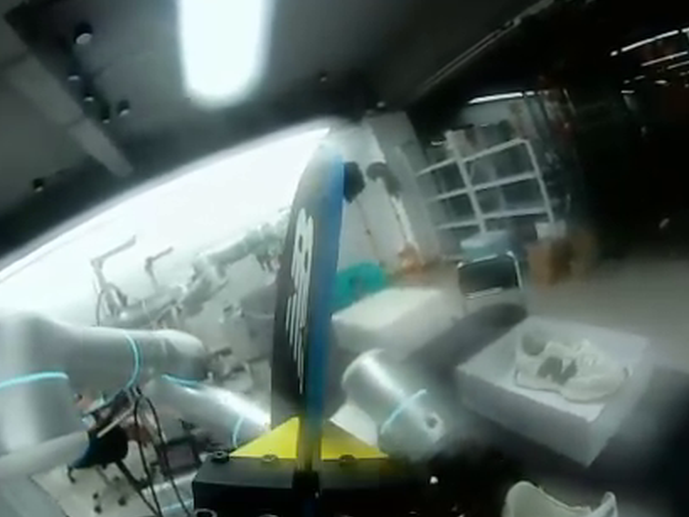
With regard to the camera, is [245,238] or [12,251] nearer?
[245,238]

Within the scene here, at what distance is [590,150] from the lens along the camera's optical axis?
118.52 inches

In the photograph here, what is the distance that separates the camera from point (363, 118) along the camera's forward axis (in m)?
4.953

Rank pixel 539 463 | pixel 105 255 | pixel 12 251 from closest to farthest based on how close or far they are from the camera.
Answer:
1. pixel 539 463
2. pixel 105 255
3. pixel 12 251

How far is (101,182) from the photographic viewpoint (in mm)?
3908

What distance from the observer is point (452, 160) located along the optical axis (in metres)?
4.404

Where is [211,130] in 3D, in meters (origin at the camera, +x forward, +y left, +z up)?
(4.293, 1.728, 1.737)

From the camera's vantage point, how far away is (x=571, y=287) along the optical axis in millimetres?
2737

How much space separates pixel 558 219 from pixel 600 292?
2.776 ft

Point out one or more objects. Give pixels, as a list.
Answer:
- insole (300, 303)

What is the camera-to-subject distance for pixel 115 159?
3486mm

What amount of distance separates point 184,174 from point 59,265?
6.672 feet

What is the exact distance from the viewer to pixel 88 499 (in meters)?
1.777

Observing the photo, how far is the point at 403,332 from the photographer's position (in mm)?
1146

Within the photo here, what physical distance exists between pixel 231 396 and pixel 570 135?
3.753 metres

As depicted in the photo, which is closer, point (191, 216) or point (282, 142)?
point (191, 216)

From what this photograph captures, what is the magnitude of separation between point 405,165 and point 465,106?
50.38 inches

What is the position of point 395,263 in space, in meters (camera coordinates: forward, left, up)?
(4.864, -0.694, -0.065)
